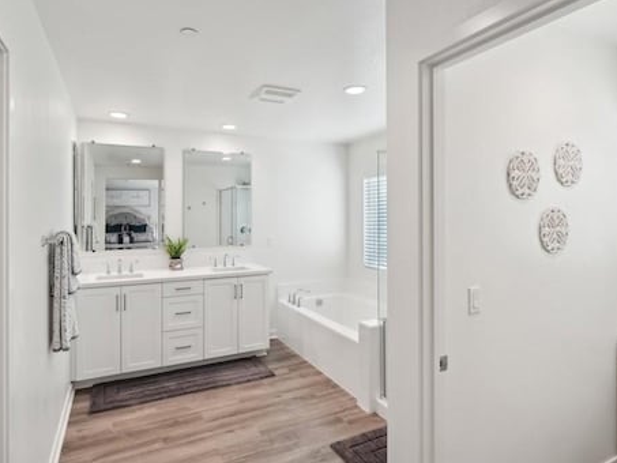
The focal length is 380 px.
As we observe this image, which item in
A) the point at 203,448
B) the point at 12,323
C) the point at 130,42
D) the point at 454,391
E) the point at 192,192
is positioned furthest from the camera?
the point at 192,192

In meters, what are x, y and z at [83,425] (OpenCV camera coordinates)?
(-1.61, 1.38, 2.67)

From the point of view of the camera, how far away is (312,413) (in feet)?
9.51

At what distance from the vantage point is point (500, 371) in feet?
5.90

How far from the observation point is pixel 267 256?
4.62 meters

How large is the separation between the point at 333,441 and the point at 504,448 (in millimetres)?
1099

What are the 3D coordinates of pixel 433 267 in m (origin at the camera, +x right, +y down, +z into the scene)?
(0.47, 0.13, 1.47)

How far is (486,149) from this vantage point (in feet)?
5.61

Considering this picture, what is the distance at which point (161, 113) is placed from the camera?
344 centimetres

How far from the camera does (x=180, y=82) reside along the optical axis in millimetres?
2627

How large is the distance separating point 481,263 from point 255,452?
5.88 ft

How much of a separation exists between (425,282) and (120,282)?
278cm

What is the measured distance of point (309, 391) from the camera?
10.7 ft

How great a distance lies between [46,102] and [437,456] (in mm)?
2502

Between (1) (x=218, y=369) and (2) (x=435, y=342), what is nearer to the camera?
(2) (x=435, y=342)

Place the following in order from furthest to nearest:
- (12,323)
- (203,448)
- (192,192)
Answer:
1. (192,192)
2. (203,448)
3. (12,323)

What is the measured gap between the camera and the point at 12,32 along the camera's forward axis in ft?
4.28

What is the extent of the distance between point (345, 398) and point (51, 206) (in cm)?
255

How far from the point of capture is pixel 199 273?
3.78m

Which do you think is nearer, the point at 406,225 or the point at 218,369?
the point at 406,225

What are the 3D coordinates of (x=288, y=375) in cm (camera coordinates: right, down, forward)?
(-20, 134, 359)

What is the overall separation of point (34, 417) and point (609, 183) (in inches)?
126
